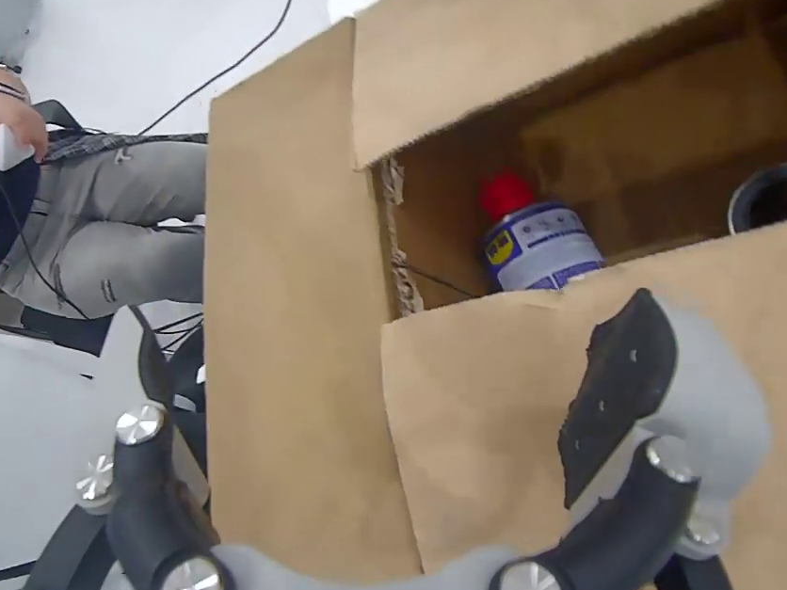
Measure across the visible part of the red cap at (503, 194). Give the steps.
True span ≈ 3.2 cm
Opposite edges: (482, 205), (526, 183)
Apparent span = √((526 − 482)² + (205 − 183)²) = 49 px
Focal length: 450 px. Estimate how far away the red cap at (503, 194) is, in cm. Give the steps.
Distance = focal length × true span / apparent span = 450 × 3.2 / 49 = 29.4 cm
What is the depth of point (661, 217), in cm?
27.9
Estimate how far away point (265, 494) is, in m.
0.21
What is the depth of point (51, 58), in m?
2.53
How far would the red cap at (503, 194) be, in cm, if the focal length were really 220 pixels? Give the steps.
Distance = focal length × true span / apparent span = 220 × 3.2 / 49 = 14.4 cm
